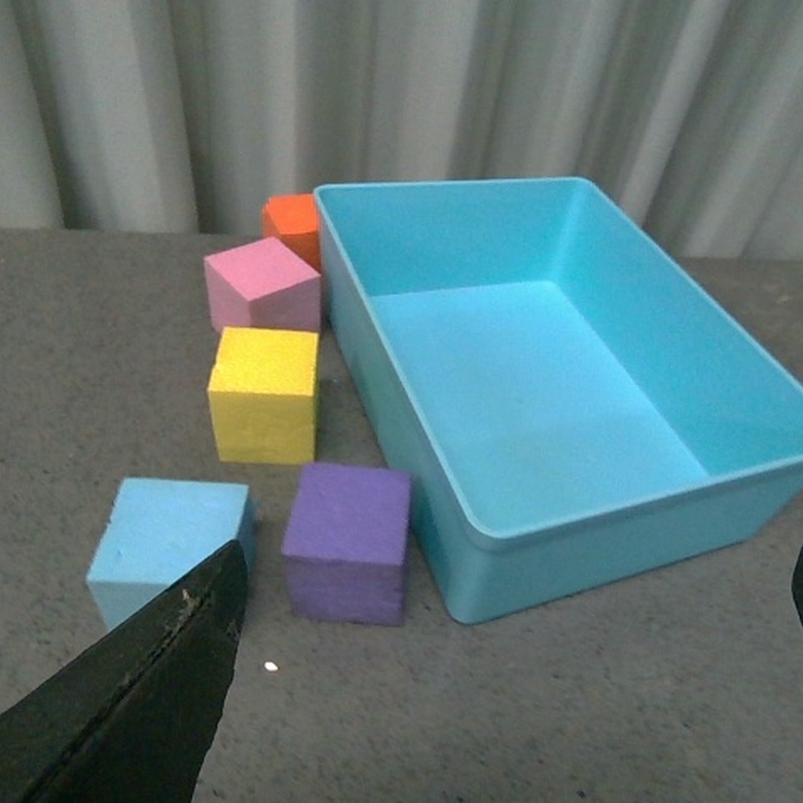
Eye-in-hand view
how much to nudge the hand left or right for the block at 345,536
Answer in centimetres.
Left: 6.0cm
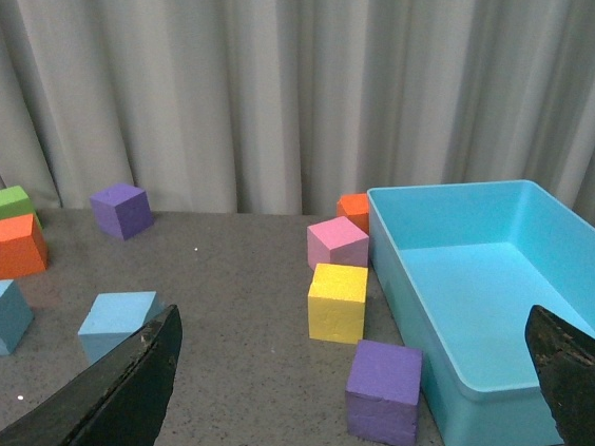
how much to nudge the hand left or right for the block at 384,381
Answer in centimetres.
Right: 5.2cm
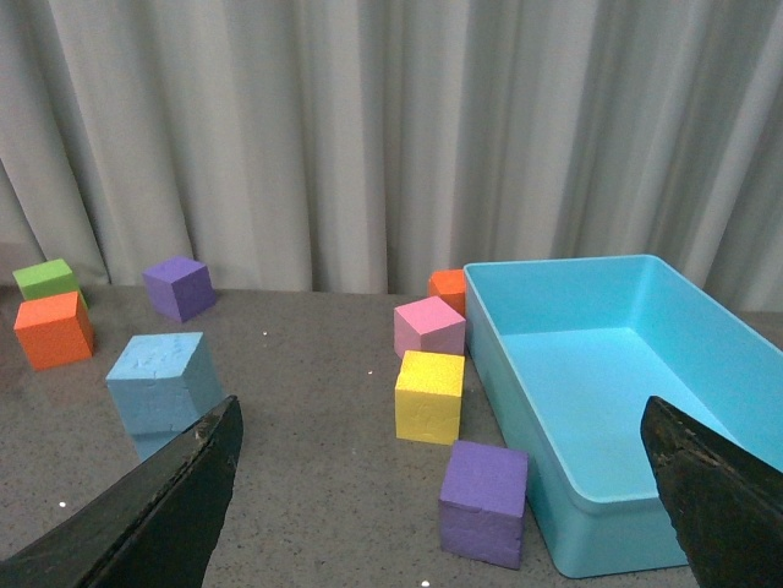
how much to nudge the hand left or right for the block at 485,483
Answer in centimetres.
Right: 5.8cm
